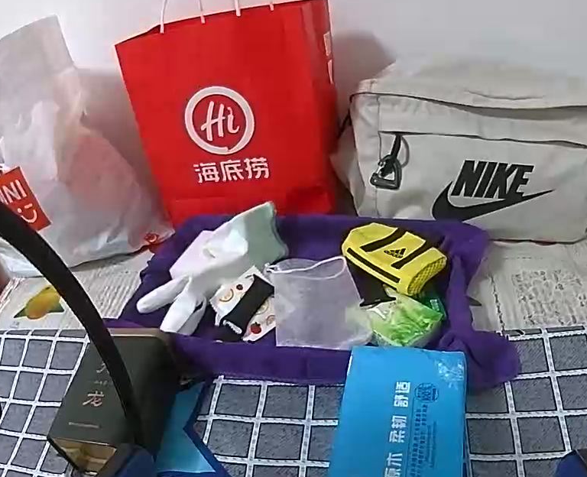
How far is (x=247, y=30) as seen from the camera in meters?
0.467

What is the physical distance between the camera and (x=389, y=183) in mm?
518

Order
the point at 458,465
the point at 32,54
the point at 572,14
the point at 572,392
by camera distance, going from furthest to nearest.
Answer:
the point at 572,14 → the point at 32,54 → the point at 572,392 → the point at 458,465

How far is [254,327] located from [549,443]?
0.290 m

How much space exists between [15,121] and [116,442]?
39.0 centimetres

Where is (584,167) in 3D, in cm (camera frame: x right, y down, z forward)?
(32.9, -9.4, 46.6)

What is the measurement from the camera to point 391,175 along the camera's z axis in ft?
1.715

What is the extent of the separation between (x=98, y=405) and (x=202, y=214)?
322 mm

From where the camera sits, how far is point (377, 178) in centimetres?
52.3

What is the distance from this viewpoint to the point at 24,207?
522 millimetres

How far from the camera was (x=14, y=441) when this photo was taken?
0.383 metres

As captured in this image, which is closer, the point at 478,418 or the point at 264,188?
the point at 478,418

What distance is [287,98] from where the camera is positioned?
19.73 inches

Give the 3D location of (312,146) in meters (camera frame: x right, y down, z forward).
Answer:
(0.020, -0.105, 0.528)

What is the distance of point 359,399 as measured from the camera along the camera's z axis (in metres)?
0.308

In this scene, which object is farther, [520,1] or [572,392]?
[520,1]

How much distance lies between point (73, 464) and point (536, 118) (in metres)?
0.589

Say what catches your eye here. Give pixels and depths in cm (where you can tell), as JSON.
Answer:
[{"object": "clear mesh pouch", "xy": [312, 300]}, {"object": "purple cloth tray", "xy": [469, 247], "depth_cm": 45.5}, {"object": "green packet", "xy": [404, 323], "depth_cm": 39.5}, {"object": "grey Nike bag", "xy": [488, 155], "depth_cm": 48.2}, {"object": "red paper bag", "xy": [232, 117], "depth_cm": 52.2}, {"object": "blue tissue pack", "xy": [397, 453], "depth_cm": 26.4}]
